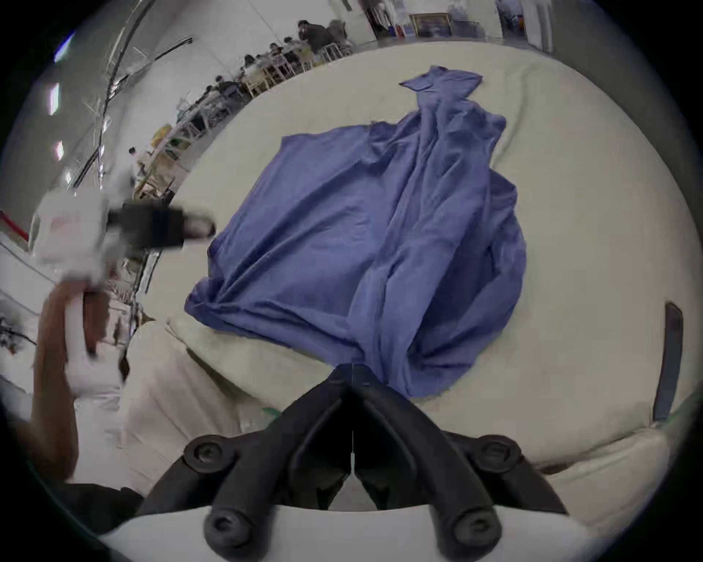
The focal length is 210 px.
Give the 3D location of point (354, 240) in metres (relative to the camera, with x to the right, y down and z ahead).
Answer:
(0.002, -0.034, 0.170)

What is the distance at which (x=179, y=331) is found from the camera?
11.77 inches

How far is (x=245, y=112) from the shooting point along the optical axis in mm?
808

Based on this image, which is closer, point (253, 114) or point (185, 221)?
point (185, 221)

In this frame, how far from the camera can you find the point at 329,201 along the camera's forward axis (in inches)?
7.56

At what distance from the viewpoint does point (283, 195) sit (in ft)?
0.96

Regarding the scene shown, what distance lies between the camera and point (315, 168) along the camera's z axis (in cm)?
29.0

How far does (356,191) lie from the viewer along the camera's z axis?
0.18 meters

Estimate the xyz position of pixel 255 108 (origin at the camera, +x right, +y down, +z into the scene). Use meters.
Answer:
(-0.482, -0.870, 0.736)

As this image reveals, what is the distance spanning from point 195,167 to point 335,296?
1.15 metres

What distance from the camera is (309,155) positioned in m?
0.31

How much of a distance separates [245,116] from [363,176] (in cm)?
106.9

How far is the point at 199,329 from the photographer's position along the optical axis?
11.35 inches

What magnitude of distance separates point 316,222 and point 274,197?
6.42 inches

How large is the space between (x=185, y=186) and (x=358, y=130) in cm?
88.0

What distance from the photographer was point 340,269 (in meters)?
0.16

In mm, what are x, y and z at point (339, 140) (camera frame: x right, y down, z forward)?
(-20, -236, 298)

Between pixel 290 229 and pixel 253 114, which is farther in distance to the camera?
pixel 253 114

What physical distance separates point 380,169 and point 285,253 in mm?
123

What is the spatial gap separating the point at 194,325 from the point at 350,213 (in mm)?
330
